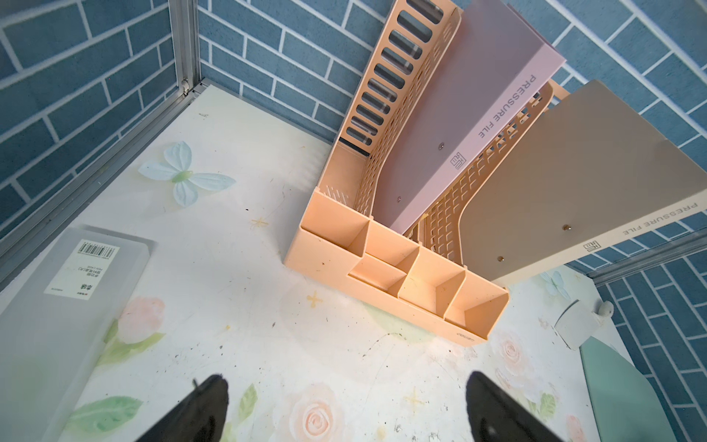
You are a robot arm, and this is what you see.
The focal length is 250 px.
[request] Please report the up or down distance, in the wrist camera image, between the gripper's pointing line and the pale lilac folder @ (499, 62). (Unit: mm) Use a full sentence.
[reply] On the wrist cam picture, the pale lilac folder @ (499, 62) is away from where the fingers aim, vertically, by 119 mm up.
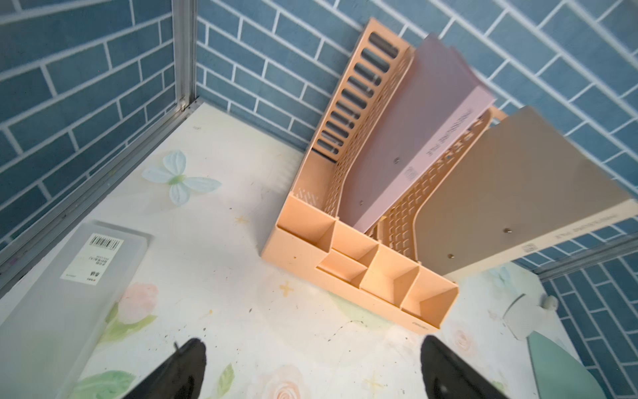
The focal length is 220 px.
[request] Please report the up or down distance, in the wrist camera image, between the gripper's pointing line and the pale lilac folder @ (442, 97). (Unit: mm) Use a full sentence.
[reply] On the wrist cam picture, the pale lilac folder @ (442, 97) is away from where the fingers aim, vertically, by 83 mm up.
